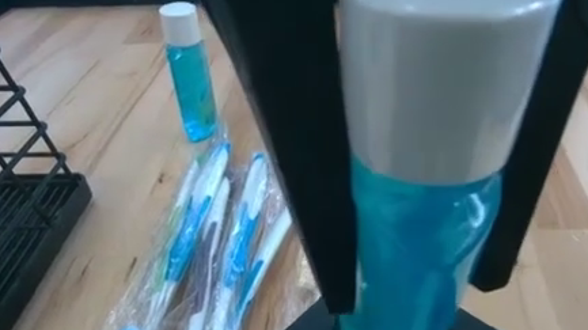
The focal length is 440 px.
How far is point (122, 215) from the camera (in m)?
0.276
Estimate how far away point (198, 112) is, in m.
0.314
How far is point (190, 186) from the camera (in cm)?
27.2
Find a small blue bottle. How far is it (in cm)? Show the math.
Position in the image: (186, 55)
Opposite edges: (175, 3), (205, 138)
Apparent size = √((205 − 175)² + (138 − 3)²) = 138 px
Actual size ≈ 9.1 cm
Distance from the camera = focal length × actual size ÷ apparent size = 440 × 9.1 ÷ 138 = 29.0 cm
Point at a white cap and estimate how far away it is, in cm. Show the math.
Position in the image: (178, 12)
Opposite edges: (176, 3), (183, 44)
Apparent size = √((183 − 176)² + (44 − 3)²) = 42 px
Actual size ≈ 2.5 cm
Distance from the camera = focal length × actual size ÷ apparent size = 440 × 2.5 ÷ 42 = 26.2 cm
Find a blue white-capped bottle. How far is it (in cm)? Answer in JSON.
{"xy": [443, 40], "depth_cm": 3.8}
